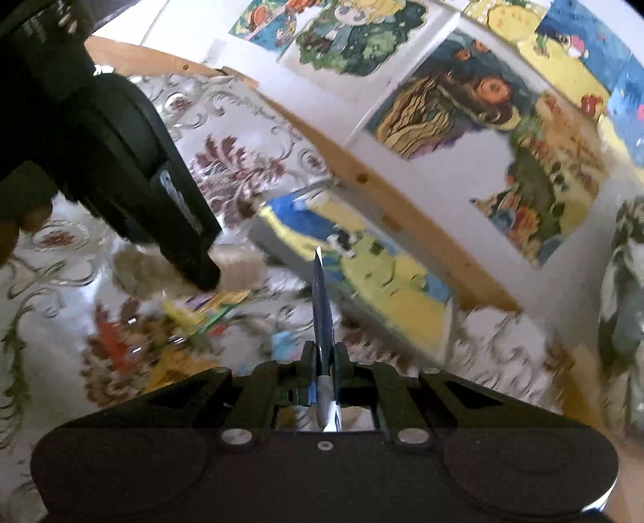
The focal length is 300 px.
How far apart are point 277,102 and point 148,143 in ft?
2.440

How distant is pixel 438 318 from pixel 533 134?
478 mm

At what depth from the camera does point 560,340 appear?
453 mm

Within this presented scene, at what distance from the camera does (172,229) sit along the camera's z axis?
9.7 cm

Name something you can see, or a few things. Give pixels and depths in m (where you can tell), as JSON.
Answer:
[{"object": "thin dark blue packet", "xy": [322, 306]}, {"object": "wall", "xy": [463, 100], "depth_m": 0.544}, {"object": "pale bar", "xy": [241, 261]}]

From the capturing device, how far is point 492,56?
0.479 meters

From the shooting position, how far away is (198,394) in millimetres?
72

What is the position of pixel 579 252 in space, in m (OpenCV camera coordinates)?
(0.614, -0.058, 0.534)

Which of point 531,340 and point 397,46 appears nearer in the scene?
point 531,340

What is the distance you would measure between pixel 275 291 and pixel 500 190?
21.14 inches

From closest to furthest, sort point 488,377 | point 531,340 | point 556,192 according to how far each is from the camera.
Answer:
point 488,377, point 531,340, point 556,192

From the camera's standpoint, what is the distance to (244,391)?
0.244 feet

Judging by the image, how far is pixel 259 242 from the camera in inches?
16.78

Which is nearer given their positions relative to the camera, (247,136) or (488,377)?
(488,377)

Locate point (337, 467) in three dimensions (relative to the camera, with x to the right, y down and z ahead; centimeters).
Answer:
(0.2, 3.5, 4.7)

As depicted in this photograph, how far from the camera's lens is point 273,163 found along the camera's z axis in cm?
49.3

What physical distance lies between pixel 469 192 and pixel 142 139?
2.203ft

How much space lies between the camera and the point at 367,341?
1.324ft
